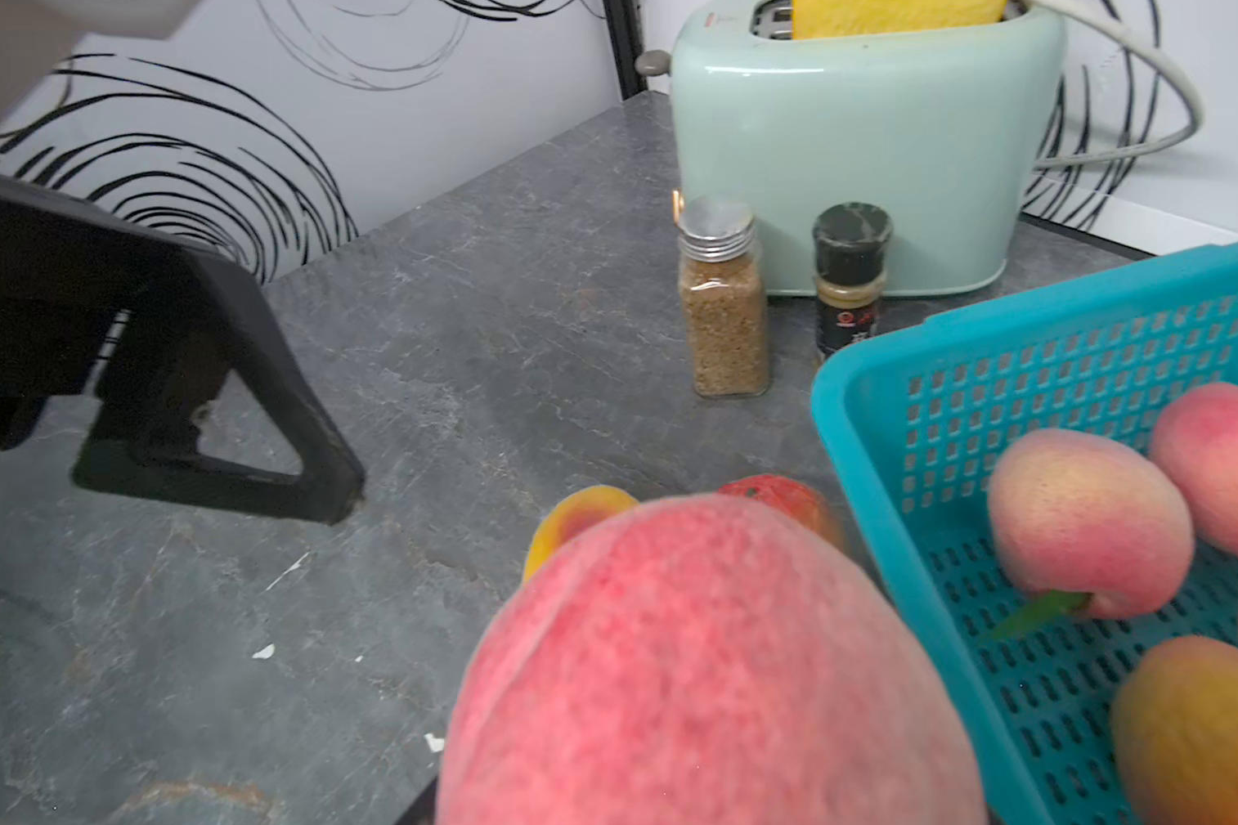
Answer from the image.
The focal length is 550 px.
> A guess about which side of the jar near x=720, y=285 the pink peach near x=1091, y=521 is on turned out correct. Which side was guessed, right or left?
right
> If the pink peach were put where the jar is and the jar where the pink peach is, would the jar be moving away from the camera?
no
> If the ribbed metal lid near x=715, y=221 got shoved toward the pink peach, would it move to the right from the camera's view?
yes
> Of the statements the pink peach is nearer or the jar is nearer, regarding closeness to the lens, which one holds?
the pink peach is nearer
